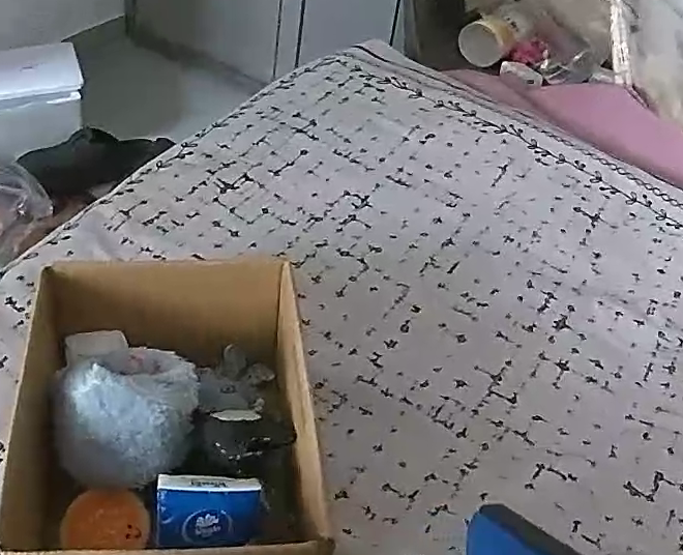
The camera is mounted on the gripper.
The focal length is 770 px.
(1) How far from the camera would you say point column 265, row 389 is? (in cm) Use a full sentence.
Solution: Looking through the camera, point column 265, row 389 is about 49.1 centimeters away.
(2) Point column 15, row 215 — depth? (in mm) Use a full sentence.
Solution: In camera coordinates, point column 15, row 215 has a depth of 1189 millimeters.
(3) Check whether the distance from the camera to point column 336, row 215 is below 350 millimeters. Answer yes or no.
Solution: No
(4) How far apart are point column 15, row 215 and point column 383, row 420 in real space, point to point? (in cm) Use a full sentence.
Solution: The real-world distance between point column 15, row 215 and point column 383, row 420 is approximately 91.2 centimeters.
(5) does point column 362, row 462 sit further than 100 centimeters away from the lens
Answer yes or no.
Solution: No
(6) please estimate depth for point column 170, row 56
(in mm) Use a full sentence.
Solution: From the viewpoint of this photo, point column 170, row 56 is 1729 millimeters away.
